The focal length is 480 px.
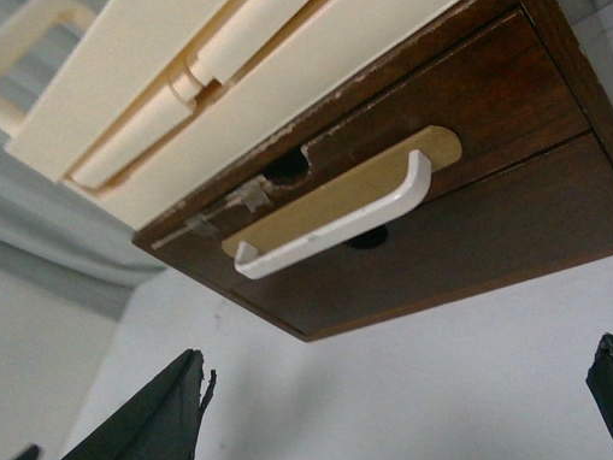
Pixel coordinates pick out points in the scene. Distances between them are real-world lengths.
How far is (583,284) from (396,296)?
146 mm

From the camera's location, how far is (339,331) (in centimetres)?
48.5

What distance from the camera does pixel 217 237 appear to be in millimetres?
381

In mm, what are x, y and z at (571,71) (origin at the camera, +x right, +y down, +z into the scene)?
(123, -74, 216)

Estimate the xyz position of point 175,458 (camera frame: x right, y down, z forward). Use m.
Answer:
(-0.024, 0.041, 0.087)

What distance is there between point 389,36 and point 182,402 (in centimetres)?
19.7

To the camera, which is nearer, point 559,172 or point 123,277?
point 559,172

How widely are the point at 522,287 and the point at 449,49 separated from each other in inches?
8.42

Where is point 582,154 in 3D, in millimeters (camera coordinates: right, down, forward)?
(150, -41, 251)

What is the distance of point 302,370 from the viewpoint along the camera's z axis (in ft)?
1.645

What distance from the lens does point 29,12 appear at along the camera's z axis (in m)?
0.415

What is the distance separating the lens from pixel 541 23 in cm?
20.3

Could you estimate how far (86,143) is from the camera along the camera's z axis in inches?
13.09

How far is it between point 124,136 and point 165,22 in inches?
3.81

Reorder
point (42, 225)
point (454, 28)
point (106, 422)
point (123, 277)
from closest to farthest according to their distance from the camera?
point (106, 422) < point (454, 28) < point (42, 225) < point (123, 277)

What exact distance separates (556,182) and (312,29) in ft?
0.533

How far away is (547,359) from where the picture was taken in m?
0.317

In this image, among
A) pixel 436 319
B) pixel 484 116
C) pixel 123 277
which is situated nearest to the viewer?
pixel 484 116

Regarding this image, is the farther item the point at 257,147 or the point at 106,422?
the point at 257,147

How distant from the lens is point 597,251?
0.315 metres

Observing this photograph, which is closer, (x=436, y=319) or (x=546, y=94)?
(x=546, y=94)

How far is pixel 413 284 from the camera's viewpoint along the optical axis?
38.9 cm

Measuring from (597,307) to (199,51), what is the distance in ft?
0.976
